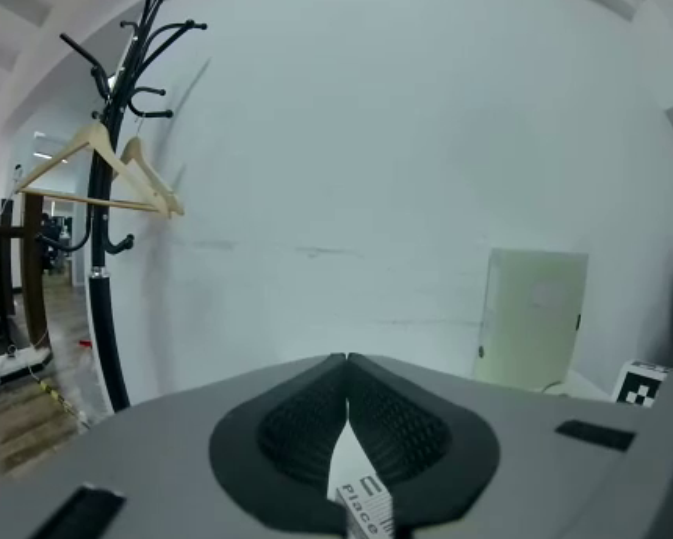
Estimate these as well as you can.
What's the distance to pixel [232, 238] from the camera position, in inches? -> Roughly 22.4 in.
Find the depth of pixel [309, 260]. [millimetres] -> Approximately 543 mm.
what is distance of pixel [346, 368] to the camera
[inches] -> About 4.2 in.
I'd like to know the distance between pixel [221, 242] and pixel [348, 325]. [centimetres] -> roughly 37.9 cm
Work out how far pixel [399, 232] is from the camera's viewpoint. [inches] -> I'd estimate 19.8 in.
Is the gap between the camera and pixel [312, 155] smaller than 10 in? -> no
